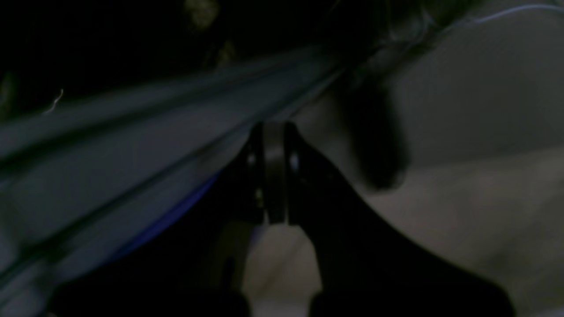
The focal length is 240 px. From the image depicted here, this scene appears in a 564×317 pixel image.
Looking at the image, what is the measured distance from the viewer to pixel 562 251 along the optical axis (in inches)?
9.36
